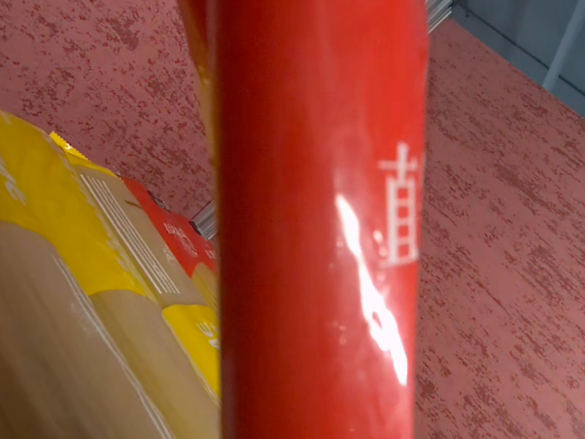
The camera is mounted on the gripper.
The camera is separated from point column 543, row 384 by 606 millimetres.
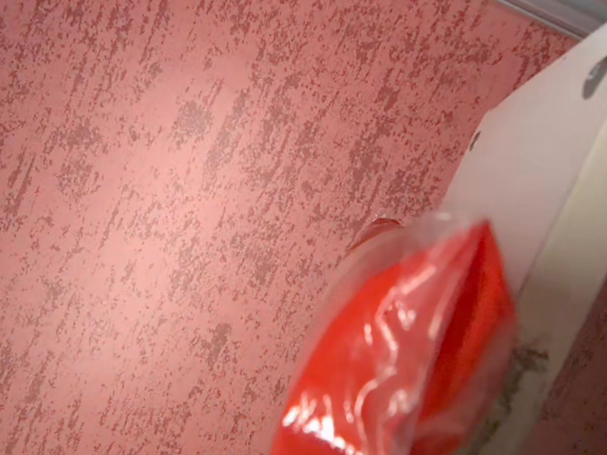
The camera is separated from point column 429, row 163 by 433 millimetres.
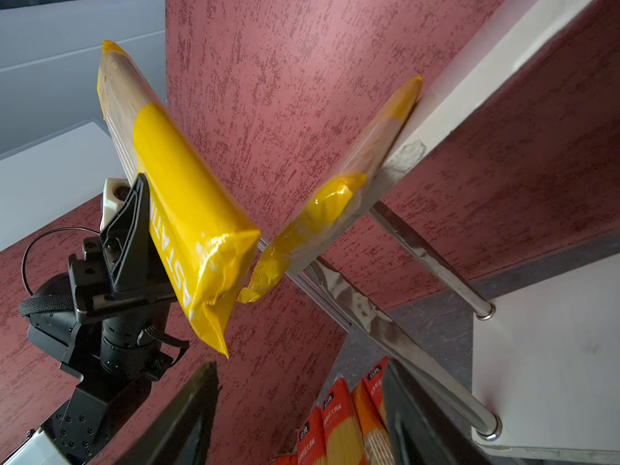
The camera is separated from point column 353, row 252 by 784 millimetres.
